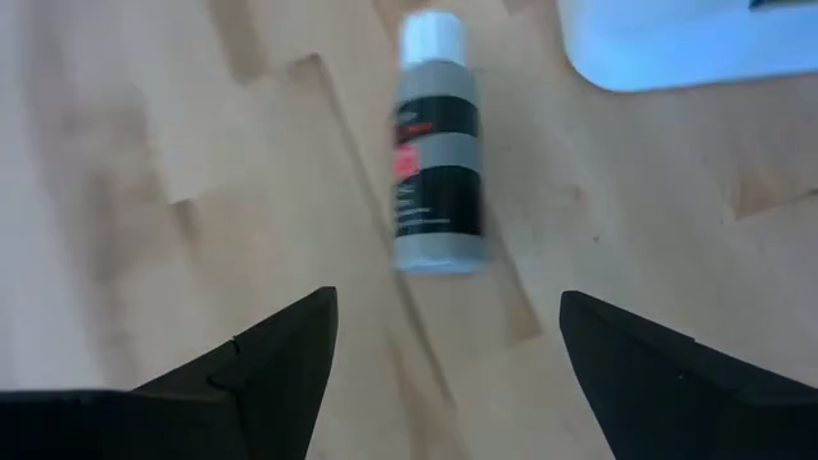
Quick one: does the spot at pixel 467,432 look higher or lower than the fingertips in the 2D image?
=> lower
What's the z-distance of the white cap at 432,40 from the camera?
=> 6.2 inches
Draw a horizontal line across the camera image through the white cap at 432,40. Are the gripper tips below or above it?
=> below
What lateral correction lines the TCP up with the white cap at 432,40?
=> 0.1 inches to the left
